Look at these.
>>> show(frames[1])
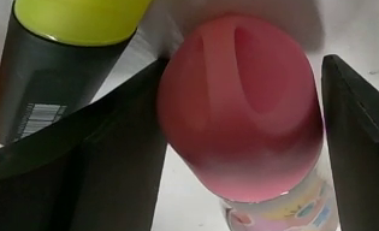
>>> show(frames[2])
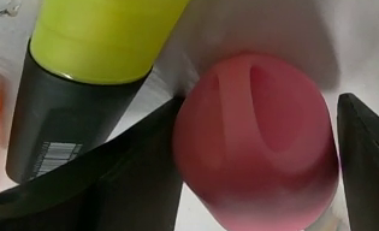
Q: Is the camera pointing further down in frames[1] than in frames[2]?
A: yes
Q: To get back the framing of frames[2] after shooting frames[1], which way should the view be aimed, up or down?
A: up
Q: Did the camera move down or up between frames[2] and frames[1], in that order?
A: down
